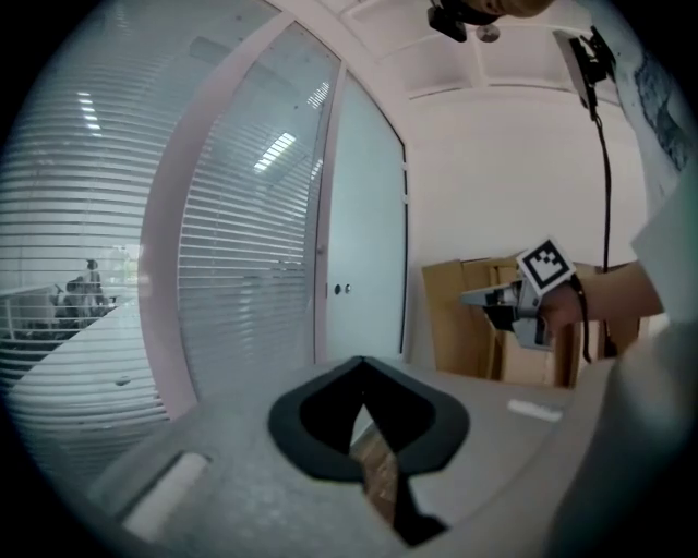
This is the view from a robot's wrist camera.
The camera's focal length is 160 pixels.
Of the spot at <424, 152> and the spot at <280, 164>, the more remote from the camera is the spot at <424, 152>.
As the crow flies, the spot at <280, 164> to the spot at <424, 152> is 152.9 cm.
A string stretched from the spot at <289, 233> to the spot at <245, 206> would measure 13.9 cm.
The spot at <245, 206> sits 33.6 cm from the camera.
